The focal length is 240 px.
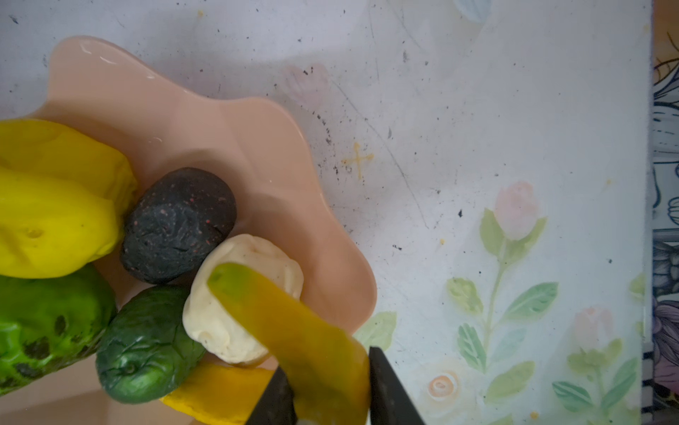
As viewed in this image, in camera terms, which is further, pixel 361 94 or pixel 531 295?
pixel 531 295

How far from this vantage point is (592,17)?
18.9 centimetres

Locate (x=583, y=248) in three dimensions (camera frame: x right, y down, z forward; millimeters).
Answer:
(221, 22, 210)

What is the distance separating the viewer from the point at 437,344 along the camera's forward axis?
0.692ft

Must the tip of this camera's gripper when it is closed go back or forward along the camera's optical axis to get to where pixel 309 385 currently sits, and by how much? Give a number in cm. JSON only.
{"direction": "back", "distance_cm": 2.2}

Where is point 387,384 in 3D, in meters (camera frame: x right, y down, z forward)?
(0.016, 0.046, 0.073)

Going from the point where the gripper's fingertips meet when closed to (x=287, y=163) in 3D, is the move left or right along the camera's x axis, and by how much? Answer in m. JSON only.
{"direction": "left", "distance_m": 0.027}

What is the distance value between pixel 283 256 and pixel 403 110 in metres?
0.140

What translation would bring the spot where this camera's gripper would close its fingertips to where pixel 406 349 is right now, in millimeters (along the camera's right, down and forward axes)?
(64, 54, 114)

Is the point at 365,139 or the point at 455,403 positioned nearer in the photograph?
the point at 365,139

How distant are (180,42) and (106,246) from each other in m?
0.143

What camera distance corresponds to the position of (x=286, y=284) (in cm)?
13.0

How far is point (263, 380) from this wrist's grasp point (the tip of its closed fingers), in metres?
0.058

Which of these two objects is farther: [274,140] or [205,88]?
[205,88]

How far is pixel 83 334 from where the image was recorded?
0.399 feet

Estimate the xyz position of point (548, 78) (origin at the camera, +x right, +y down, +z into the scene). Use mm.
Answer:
(174, -108, 192)

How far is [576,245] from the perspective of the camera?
0.209 metres

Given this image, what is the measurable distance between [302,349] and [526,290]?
0.226 m

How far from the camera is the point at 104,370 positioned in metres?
0.120

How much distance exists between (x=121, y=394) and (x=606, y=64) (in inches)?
15.43

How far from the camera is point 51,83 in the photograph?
0.118 meters

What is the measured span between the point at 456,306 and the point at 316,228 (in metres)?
0.147

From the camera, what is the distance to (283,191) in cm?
15.5

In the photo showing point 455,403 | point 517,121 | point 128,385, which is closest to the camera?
point 128,385

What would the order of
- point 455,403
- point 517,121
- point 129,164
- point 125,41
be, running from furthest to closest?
point 455,403, point 517,121, point 125,41, point 129,164

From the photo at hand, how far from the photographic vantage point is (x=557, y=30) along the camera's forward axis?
0.189m

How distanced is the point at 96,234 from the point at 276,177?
9.1 cm
